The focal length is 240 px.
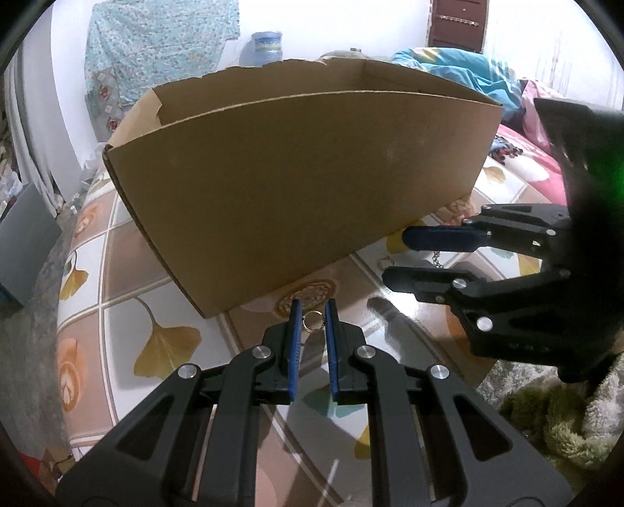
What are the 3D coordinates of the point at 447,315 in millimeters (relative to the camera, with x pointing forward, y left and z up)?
(140, -91, -45)

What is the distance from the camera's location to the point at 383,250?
178 millimetres

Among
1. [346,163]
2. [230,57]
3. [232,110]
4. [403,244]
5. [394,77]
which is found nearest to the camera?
[232,110]

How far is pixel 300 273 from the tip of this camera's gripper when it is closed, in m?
0.03

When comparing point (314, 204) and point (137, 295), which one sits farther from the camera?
point (137, 295)

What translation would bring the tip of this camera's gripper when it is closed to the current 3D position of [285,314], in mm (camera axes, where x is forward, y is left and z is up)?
(11, 17, -5)

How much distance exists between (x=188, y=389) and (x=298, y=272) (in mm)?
104

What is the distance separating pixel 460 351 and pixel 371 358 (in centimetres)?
9.1

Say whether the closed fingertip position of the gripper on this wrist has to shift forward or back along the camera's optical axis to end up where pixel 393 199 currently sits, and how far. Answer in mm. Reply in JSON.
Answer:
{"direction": "forward", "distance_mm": 21}

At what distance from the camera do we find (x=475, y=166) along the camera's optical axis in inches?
7.74

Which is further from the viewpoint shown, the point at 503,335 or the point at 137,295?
the point at 137,295

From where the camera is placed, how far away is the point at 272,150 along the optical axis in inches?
3.20

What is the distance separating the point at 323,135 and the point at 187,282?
9.3 centimetres

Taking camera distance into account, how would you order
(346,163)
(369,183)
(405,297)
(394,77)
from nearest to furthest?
1. (346,163)
2. (369,183)
3. (405,297)
4. (394,77)

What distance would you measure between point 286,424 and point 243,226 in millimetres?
100

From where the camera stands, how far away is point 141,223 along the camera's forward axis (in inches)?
2.88

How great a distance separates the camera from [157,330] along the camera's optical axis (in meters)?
0.13

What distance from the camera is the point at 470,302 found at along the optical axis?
0.09 m

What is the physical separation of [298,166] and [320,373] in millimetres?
104

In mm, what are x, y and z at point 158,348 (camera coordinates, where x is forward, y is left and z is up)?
(118, 97, -61)

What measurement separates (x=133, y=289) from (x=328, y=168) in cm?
16.4

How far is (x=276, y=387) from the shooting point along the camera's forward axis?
0.07m

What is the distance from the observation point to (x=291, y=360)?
0.262 feet

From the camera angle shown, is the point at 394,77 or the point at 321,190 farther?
the point at 394,77

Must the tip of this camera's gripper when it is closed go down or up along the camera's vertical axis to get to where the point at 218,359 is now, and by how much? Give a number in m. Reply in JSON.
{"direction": "down", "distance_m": 0.028}

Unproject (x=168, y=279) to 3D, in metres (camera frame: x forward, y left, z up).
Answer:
(0.153, 0.107, -0.022)

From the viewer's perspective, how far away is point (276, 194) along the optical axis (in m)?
0.10
